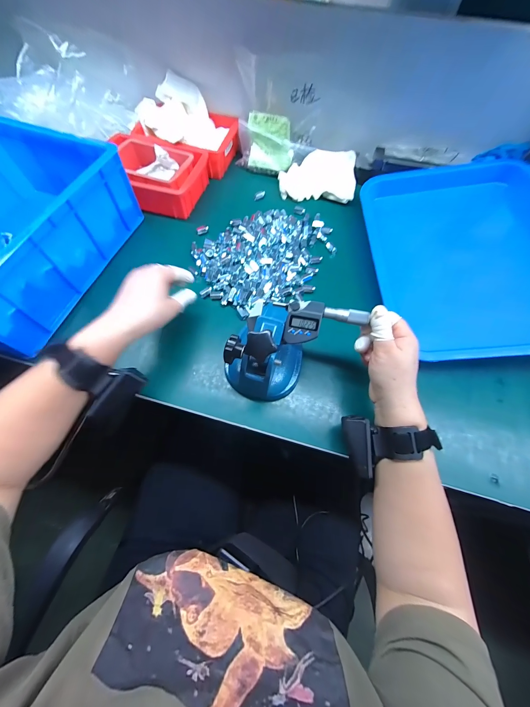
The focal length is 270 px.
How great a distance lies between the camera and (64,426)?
0.305 meters

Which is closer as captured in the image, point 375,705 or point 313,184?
point 375,705

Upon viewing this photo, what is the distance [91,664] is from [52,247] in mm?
448

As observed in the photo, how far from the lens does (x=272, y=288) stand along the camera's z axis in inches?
17.31

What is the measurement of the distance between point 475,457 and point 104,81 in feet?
3.123

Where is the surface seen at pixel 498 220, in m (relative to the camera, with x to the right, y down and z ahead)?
(0.415, -0.236, 0.472)

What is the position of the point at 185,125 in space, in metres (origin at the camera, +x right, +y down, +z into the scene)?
(-0.170, -0.488, 0.568)

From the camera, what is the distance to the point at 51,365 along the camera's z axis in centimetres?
27.7

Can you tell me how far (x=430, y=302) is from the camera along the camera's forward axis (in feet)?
1.590

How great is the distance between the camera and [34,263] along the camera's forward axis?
35.5 cm

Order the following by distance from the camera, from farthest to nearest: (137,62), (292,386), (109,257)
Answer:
(137,62)
(109,257)
(292,386)

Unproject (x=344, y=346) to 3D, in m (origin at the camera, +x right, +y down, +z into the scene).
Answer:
(0.120, -0.011, 0.401)

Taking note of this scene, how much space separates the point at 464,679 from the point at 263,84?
2.676 feet

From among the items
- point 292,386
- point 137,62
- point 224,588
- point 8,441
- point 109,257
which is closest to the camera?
point 8,441

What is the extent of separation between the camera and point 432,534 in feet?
0.928

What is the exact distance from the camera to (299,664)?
0.230 meters

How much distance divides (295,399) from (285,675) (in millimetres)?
260

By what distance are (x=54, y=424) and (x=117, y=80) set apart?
2.303ft

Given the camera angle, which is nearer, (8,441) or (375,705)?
(375,705)

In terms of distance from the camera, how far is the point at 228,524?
1.594 feet

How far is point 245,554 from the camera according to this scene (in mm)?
386

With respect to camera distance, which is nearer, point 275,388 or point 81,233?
point 275,388

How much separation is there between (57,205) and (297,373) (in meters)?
0.394
